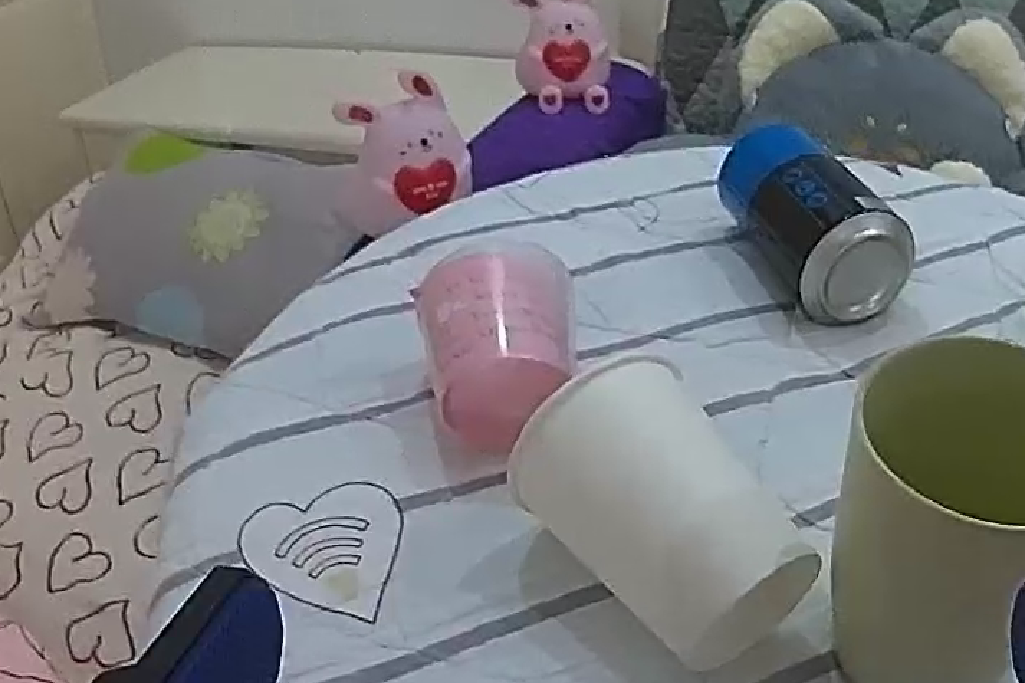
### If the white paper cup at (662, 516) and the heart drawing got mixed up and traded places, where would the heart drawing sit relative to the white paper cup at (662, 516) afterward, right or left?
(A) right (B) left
A

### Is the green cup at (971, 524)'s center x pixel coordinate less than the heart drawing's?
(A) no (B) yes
A

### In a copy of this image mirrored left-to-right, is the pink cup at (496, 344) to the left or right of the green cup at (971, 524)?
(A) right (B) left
A

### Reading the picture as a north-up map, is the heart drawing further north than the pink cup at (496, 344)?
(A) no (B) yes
A

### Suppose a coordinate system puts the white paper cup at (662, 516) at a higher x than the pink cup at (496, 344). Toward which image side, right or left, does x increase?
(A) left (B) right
B

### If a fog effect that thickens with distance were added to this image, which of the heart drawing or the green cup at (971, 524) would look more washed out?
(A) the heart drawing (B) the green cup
A

